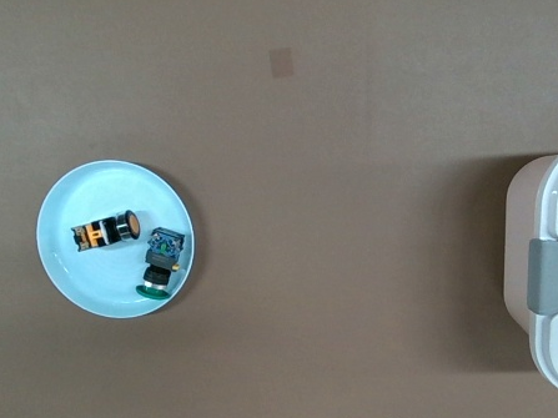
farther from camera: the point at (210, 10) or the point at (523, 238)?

The point at (210, 10)

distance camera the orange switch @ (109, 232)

53.5 cm

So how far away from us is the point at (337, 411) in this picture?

58.2 cm

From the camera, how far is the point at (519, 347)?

56.4 cm

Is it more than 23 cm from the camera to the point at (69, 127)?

Yes

